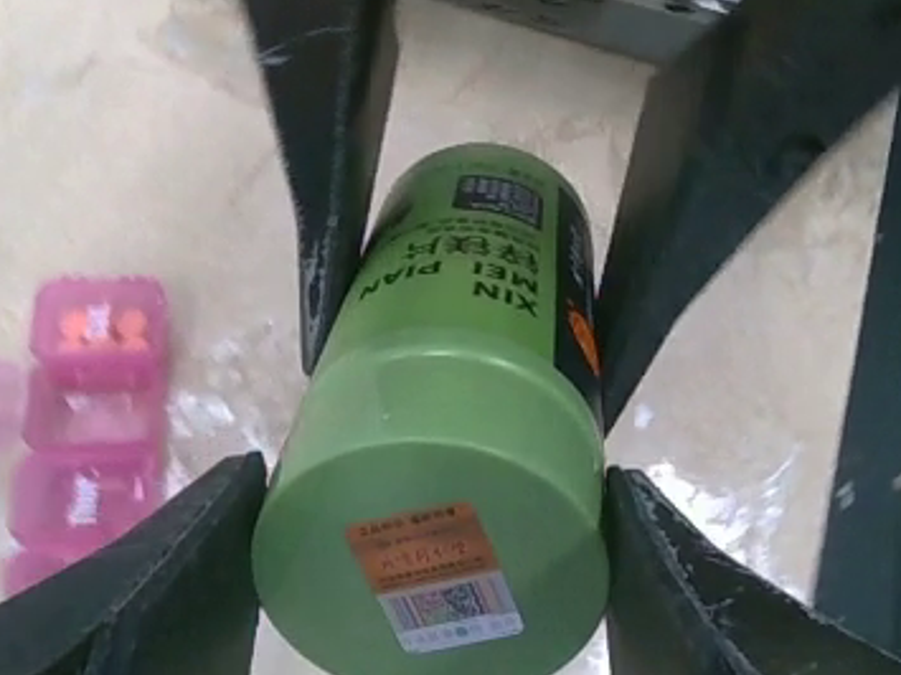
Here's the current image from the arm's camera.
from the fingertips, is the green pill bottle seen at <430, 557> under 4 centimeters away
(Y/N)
Y
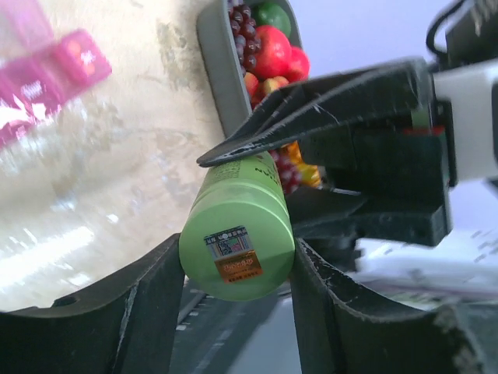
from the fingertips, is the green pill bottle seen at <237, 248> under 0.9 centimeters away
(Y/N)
N
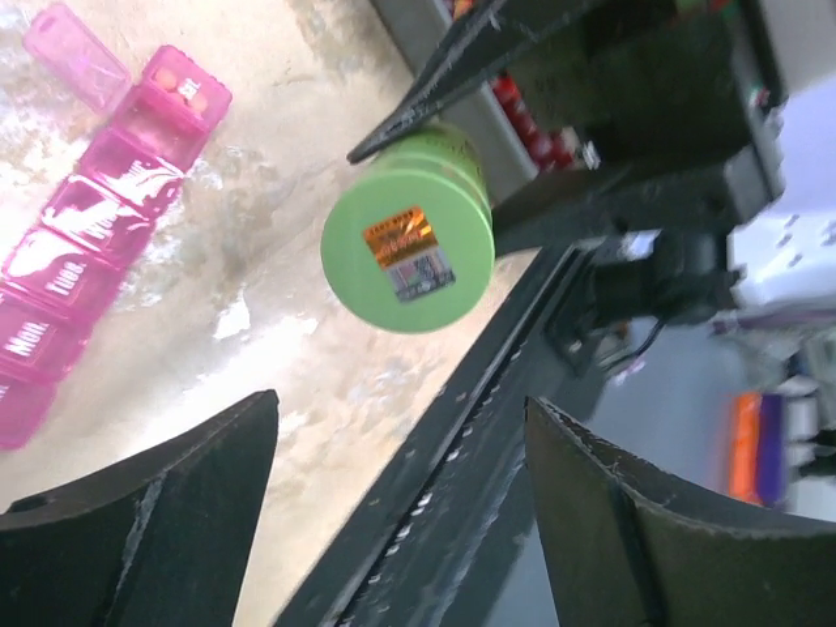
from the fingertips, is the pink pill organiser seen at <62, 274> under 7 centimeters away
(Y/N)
N
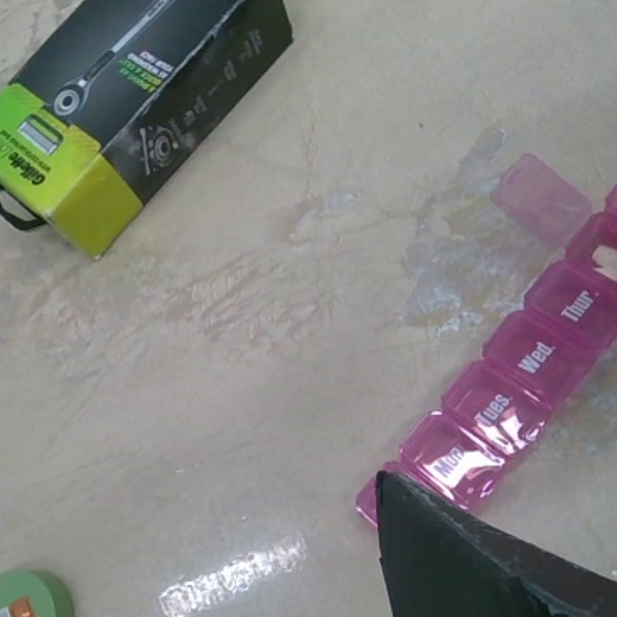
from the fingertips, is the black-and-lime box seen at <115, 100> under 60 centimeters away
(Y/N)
Y
